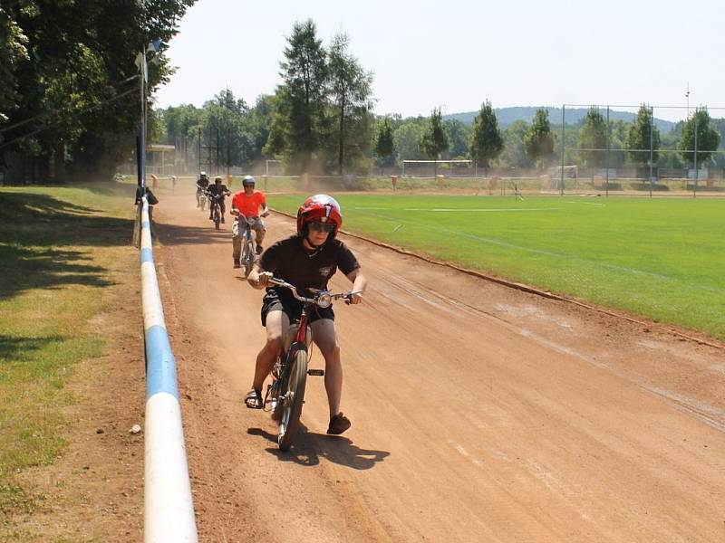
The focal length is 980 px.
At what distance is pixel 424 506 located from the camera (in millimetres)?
6105

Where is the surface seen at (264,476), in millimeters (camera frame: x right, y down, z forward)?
(-663, 1383, 6605)

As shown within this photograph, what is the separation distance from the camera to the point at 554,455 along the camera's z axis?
7.30 m

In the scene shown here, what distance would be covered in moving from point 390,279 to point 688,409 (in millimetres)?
10401

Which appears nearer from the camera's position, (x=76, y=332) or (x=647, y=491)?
(x=647, y=491)

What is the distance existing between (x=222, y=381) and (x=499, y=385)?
2.77 metres

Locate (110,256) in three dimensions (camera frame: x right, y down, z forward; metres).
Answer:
(-5.79, -0.34, 22.50)

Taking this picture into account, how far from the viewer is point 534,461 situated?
7.14 m

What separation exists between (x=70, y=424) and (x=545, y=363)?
5.50 meters

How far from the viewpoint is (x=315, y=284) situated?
7.88 metres

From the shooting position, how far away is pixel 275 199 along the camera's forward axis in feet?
193

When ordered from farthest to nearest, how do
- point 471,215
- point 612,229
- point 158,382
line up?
point 471,215, point 612,229, point 158,382

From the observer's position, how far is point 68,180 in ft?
239

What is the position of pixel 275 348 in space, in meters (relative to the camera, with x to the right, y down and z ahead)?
(-0.69, 0.61, 7.70)

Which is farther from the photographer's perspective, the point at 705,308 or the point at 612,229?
the point at 612,229

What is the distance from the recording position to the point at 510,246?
26172mm

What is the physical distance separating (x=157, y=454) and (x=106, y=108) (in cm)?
3371

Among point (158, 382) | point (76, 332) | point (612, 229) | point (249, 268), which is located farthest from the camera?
point (612, 229)

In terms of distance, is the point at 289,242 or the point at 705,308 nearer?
the point at 289,242

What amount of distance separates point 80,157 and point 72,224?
44.1 m

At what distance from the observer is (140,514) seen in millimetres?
5547

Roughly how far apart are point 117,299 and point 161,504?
1185 cm

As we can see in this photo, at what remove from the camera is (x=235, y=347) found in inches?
464
